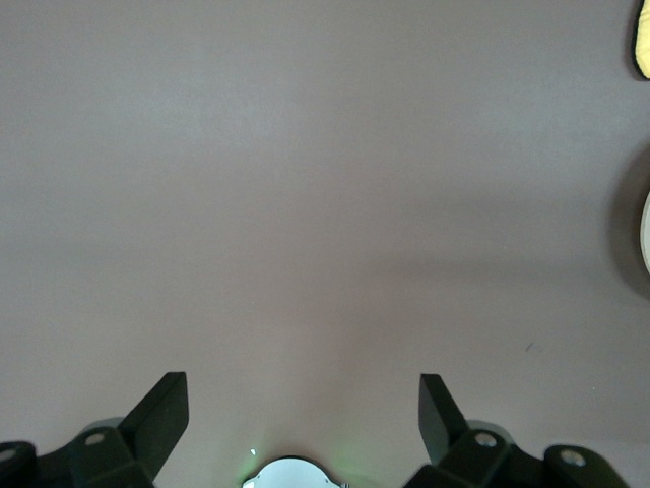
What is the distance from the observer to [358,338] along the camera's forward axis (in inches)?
25.90

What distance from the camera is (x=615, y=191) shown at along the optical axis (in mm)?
582

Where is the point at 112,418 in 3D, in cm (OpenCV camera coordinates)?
(-37.0, 29.1, 66.8)

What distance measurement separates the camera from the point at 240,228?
61.9cm

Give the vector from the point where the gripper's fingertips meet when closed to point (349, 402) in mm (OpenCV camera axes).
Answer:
(48, 207, 524)

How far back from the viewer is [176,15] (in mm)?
548

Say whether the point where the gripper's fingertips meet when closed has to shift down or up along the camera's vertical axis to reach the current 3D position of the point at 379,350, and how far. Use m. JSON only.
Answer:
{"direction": "down", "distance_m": 0.109}

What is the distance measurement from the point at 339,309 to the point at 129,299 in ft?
1.159

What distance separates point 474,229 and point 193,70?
0.479m

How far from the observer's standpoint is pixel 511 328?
0.643m

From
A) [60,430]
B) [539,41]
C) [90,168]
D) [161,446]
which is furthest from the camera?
[60,430]

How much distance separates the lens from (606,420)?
67.7 centimetres

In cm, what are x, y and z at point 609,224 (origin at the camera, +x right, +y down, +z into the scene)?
(43.0, -3.7, 59.5)

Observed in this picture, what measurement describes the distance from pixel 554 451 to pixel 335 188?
20.50 inches

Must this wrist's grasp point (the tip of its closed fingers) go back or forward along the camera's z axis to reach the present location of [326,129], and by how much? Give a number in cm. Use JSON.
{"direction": "forward", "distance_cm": 41.3}

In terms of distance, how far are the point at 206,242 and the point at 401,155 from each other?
33.2 centimetres

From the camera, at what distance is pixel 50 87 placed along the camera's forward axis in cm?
57.9

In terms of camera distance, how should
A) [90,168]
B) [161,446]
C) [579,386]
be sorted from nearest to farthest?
[161,446] < [90,168] < [579,386]

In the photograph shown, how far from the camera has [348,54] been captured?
55.0 centimetres

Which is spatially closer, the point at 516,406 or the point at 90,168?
the point at 90,168

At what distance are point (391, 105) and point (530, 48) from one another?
203mm

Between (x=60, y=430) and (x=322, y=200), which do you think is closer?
(x=322, y=200)

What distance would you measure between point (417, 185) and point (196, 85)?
1.170 feet

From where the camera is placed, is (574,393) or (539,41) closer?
(539,41)

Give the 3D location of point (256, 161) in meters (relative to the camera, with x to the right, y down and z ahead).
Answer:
(-0.108, -0.131, 0.593)

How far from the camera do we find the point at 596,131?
563 mm

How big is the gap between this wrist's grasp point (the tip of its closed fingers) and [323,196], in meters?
0.460
